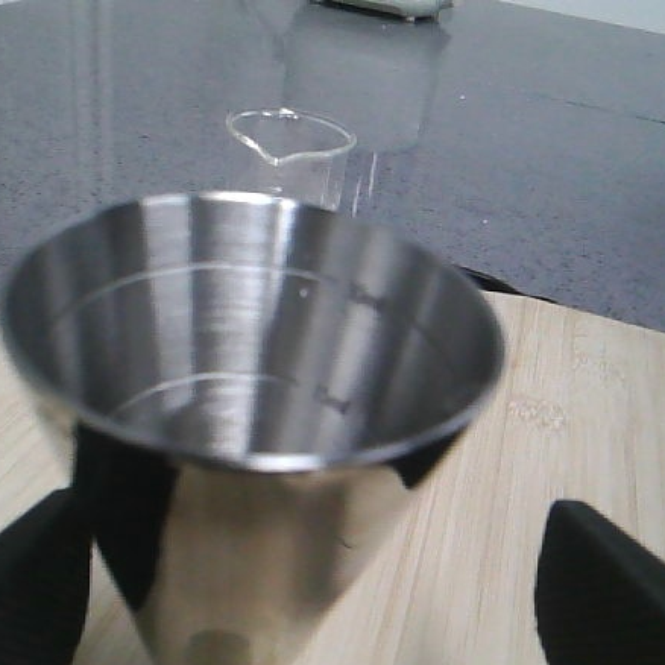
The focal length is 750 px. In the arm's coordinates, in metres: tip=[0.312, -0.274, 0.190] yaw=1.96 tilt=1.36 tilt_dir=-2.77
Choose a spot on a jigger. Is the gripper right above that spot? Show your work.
Jigger: at (257, 365)
Spot straight below the gripper: (318, 546)
Offset right in the picture: about -0.012 m
Offset up in the picture: about 0.005 m
Picture right, in the arm's axes = (cos(yaw), sin(yaw)) = (cos(1.96), sin(1.96)) = (-0.379, 0.925)
Picture up, in the arm's axes = (-sin(yaw), cos(yaw)) = (-0.925, -0.379)
Move = offset right * picture right + offset up * picture up = -0.012 * (-0.379, 0.925) + 0.005 * (-0.925, -0.379) = (0.000, -0.013) m
Goal = tip + move = (0.312, -0.274) + (0.000, -0.013) = (0.312, -0.287) m
Length of the move = sqrt(0.000^2 + (-0.013)^2) = 0.013 m
Lined up (within 0.02 m)? 0.013 < 0.02, so yes
